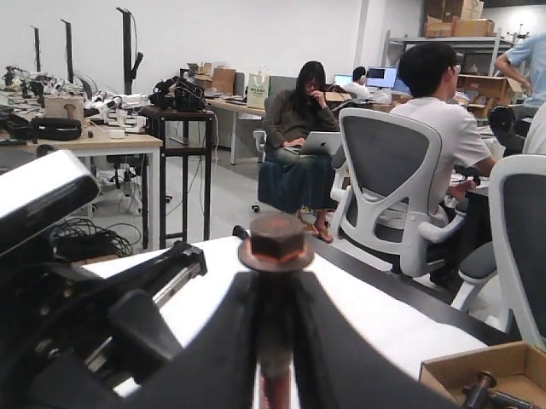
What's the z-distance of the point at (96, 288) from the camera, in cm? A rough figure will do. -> Somewhere near 23 cm.
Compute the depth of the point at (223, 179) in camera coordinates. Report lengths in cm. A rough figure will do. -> About 457 cm from the camera.
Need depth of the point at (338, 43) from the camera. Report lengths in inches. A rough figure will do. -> 243 in, roughly.
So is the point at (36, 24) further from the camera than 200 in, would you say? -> No.
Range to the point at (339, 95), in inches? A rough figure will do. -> 159 in.
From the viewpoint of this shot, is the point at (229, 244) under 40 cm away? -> No.
